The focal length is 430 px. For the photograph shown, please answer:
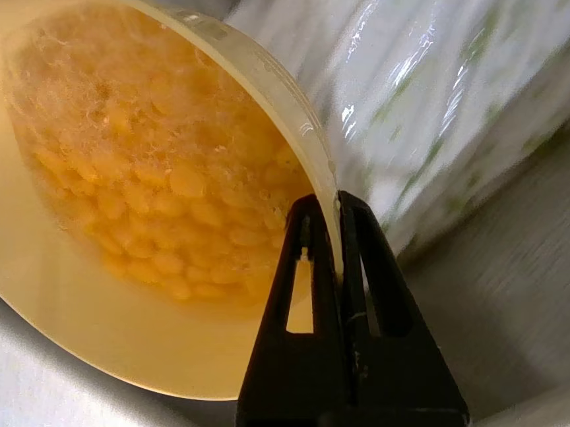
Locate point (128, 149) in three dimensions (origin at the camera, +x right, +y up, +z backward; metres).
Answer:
(-0.057, 0.023, -0.156)

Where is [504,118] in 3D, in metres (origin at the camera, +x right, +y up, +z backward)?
(0.175, 0.075, -0.338)

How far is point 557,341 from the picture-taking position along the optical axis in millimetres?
229

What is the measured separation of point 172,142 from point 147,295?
7.1 cm

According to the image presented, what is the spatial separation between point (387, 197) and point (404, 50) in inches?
4.78

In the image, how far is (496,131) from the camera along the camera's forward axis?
0.343 meters

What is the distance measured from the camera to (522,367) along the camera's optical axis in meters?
0.241

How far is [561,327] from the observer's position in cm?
23.1

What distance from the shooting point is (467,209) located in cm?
38.3

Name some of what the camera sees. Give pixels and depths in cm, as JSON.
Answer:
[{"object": "yellow-orange kernels", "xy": [156, 176], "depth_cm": 15.7}]

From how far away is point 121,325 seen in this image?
0.178 metres

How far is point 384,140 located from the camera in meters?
0.359

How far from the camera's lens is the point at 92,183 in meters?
0.168

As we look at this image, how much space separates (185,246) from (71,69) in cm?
7.3

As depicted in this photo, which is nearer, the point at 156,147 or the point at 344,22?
the point at 156,147

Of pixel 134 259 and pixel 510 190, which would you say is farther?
pixel 510 190

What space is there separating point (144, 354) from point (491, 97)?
0.309 meters

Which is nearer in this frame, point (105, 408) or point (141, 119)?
point (141, 119)
